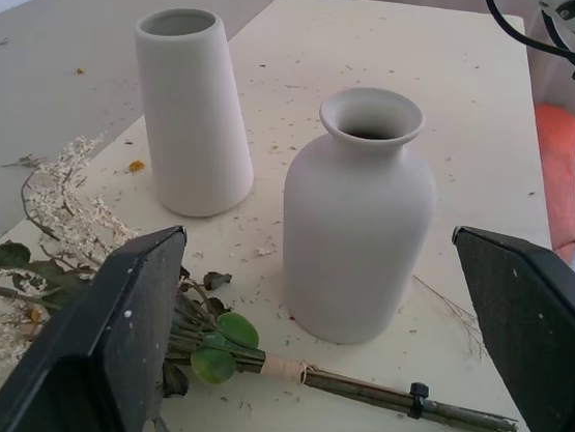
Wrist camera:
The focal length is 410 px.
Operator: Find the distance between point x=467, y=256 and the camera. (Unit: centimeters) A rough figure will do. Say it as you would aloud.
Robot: Ten centimetres
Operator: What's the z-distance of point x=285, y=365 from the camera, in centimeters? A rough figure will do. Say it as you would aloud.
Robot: Twenty-two centimetres
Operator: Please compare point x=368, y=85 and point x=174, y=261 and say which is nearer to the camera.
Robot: Point x=174, y=261
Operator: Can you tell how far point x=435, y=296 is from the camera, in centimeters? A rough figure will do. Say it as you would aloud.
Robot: Twenty-eight centimetres
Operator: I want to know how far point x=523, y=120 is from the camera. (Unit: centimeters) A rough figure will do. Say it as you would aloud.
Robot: Forty-four centimetres
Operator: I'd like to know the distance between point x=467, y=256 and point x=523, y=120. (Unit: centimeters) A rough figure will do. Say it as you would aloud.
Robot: Forty-two centimetres
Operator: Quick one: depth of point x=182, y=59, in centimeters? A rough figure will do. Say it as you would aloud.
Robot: Twenty-four centimetres
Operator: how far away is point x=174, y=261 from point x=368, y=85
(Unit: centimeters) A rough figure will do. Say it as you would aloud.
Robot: Forty-five centimetres
